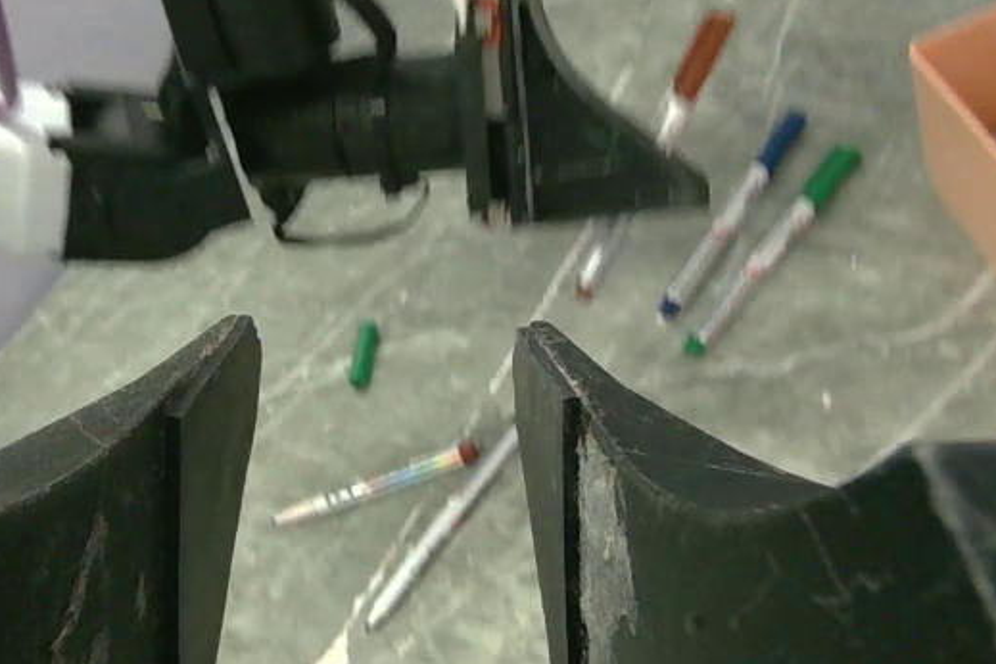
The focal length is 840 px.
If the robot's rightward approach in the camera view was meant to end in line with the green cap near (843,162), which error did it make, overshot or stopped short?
Stopped short.

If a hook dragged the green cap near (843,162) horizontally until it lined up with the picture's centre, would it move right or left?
Left.

